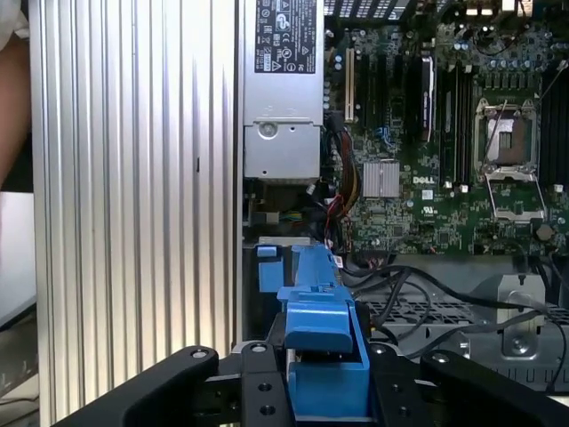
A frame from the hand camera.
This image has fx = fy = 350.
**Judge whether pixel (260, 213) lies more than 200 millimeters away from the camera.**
Yes.

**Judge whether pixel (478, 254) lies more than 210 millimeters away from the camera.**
Yes.

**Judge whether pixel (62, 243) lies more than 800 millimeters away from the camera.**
No.

